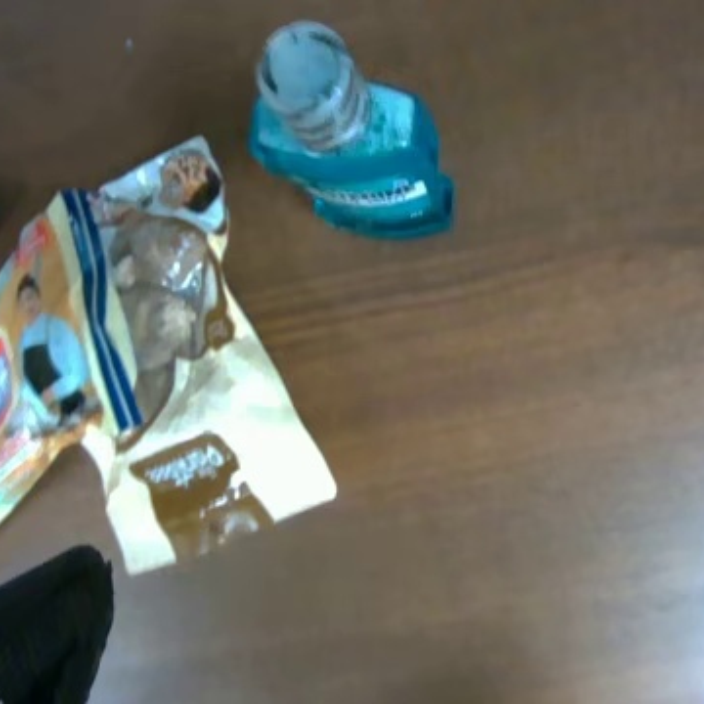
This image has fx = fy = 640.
Suppose you list the objects from nearest to farthest relative to the camera. Is the packet near 216,470 listed earlier than the blue mouthwash bottle near 343,133?
Answer:
no
If the packet near 216,470 and the blue mouthwash bottle near 343,133 swapped places, which way would the blue mouthwash bottle near 343,133 have to move across the image, left or right?
Answer:
left
In a camera frame with z pointing forward, is the z-offset from the packet near 216,470 to the blue mouthwash bottle near 343,133 positive or negative?
Answer:
negative
Is the strip of image to the left of the packet near 216,470 wider than the strip to its right?
Answer:
no
